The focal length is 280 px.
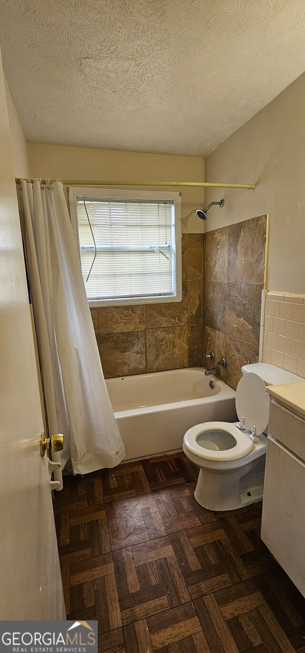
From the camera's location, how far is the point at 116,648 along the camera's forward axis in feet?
3.52

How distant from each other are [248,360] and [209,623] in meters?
1.41

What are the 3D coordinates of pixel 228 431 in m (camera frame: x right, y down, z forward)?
(0.48, 0.66, 1.76)

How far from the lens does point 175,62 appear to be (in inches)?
53.2

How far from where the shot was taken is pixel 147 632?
3.70ft

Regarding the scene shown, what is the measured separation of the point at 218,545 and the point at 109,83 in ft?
8.19

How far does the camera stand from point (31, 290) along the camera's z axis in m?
1.64

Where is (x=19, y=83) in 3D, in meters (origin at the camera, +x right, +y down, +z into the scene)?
(-0.69, -1.26, 1.46)

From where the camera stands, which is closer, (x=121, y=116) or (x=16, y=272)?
(x=16, y=272)

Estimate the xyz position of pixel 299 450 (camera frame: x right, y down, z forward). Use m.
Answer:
(0.57, 0.48, 1.10)

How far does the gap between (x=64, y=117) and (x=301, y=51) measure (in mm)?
1356

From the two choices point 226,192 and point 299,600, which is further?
point 226,192

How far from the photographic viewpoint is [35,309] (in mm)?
1642

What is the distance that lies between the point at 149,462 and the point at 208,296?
151 centimetres

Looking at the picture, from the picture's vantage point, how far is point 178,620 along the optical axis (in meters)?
1.16

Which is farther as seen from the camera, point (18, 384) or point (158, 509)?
point (158, 509)

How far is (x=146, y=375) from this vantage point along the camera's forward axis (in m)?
2.67

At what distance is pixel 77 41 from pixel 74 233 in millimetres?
1258

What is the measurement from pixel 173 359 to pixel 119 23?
230 centimetres

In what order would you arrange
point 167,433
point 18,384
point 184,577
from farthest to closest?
point 167,433
point 184,577
point 18,384

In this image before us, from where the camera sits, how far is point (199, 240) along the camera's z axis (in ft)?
8.72

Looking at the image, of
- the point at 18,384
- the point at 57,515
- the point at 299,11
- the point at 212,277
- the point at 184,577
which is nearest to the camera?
the point at 18,384

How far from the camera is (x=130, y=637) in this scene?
1.11 m
